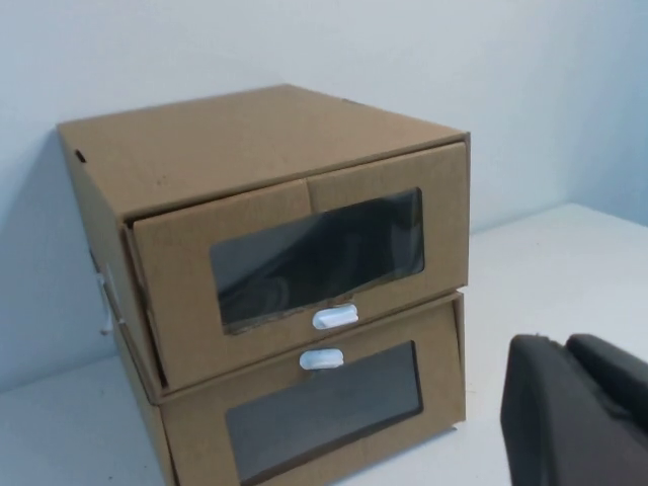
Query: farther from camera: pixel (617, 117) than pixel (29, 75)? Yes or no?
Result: Yes.
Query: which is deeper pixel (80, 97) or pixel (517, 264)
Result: pixel (517, 264)
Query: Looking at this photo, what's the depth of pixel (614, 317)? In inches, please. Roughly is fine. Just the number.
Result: 23
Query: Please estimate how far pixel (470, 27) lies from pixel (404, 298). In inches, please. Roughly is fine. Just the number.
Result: 15
